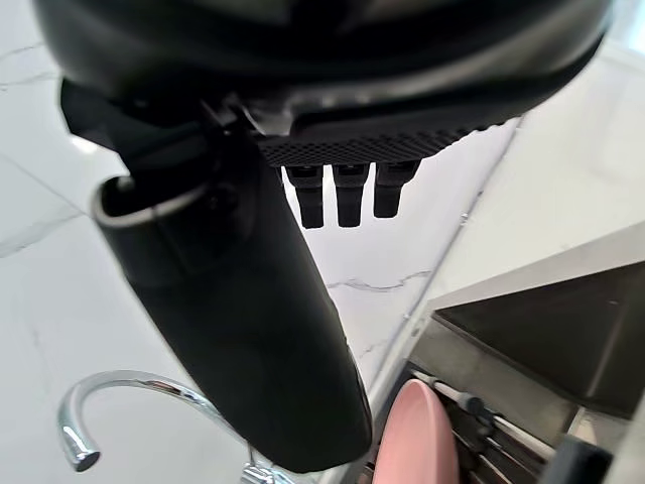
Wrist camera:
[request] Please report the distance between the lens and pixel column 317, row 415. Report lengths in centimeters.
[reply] 7.8
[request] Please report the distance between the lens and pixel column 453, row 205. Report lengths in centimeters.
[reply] 58.3
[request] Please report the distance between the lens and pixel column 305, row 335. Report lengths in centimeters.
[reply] 6.7
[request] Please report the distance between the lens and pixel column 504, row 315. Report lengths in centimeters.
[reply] 23.7
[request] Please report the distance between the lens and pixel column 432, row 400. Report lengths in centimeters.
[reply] 26.3
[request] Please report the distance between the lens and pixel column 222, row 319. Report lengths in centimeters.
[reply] 5.8
